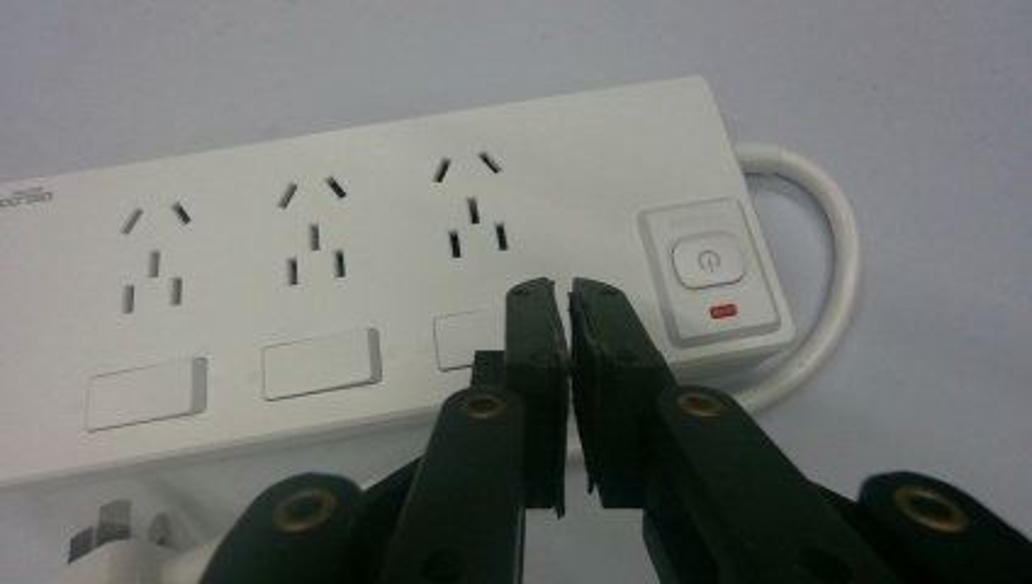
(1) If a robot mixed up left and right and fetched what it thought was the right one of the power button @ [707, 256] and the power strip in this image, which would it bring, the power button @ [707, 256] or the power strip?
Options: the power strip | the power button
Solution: the power strip
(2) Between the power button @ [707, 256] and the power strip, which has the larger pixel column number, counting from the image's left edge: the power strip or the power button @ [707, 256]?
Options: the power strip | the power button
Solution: the power button
